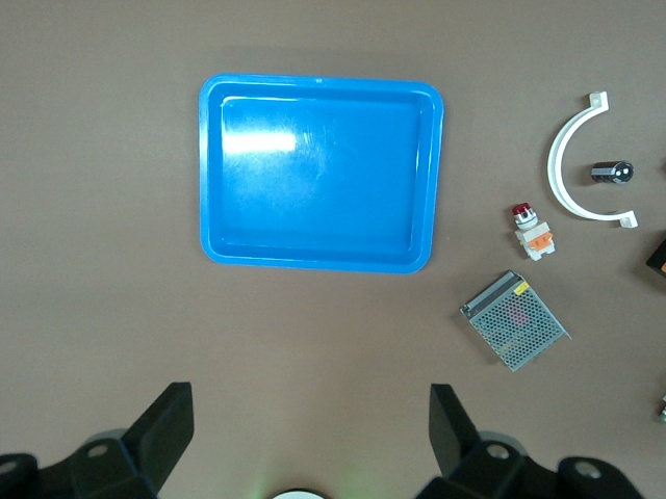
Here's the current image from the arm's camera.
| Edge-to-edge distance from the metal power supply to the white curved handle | 0.11 metres |
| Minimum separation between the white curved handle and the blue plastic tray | 0.16 metres |
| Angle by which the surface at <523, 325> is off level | 2 degrees |
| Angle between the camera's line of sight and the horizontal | 79 degrees |
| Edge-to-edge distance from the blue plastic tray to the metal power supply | 0.09 metres |
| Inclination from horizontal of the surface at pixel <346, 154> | 0 degrees |
